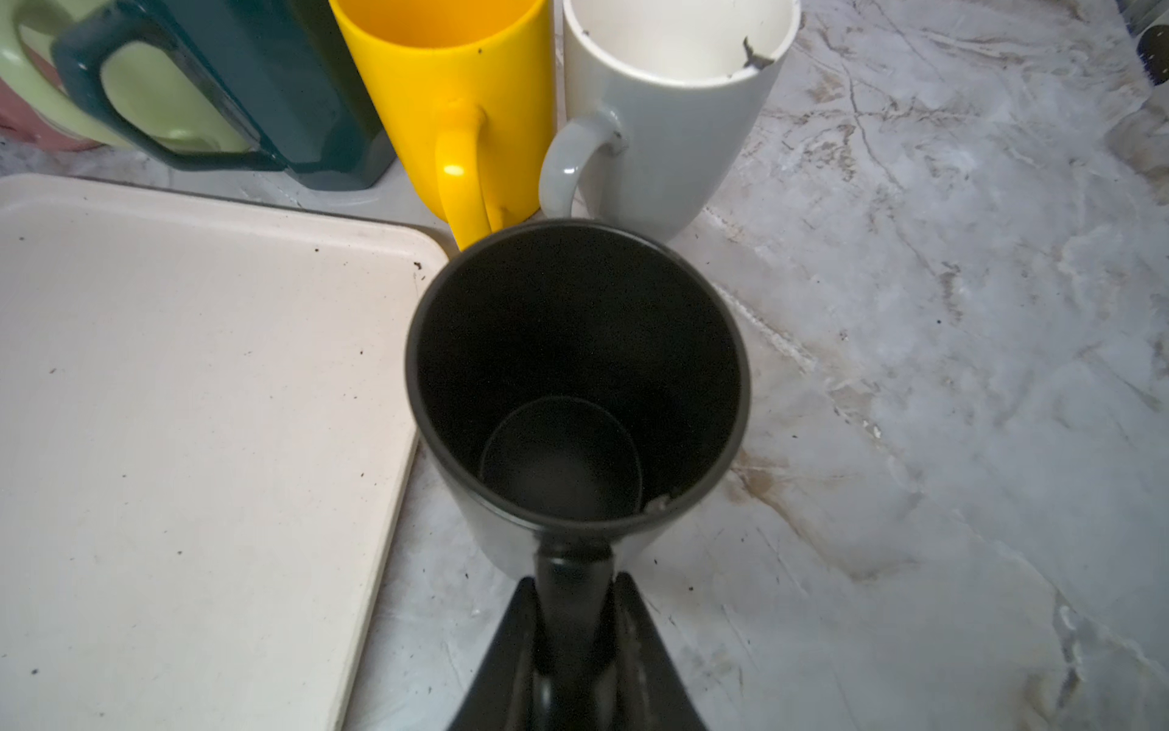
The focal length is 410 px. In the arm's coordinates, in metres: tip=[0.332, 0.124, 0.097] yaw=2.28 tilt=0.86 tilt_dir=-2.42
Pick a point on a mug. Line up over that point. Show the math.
Mug: at (643, 173)
Spot straight below the gripper: (570, 596)
Error right in the picture ~ 0.027 m
Error up in the picture ~ 0.134 m
Picture right, in the arm's axes = (cos(yaw), sin(yaw)) = (cos(2.28), sin(2.28)) = (-0.651, 0.759)
Picture up, in the arm's axes = (-sin(yaw), cos(yaw)) = (-0.759, -0.651)
Move = error right * picture right + error up * picture up = 0.027 * (-0.651, 0.759) + 0.134 * (-0.759, -0.651) = (-0.119, -0.067) m
New position = tip + move = (0.332, 0.124) + (-0.119, -0.067) = (0.213, 0.057) m
Length of the move = sqrt((-0.119)**2 + (-0.067)**2) = 0.137 m
Lined up already (within 0.02 m)? 0.137 >= 0.02, so no
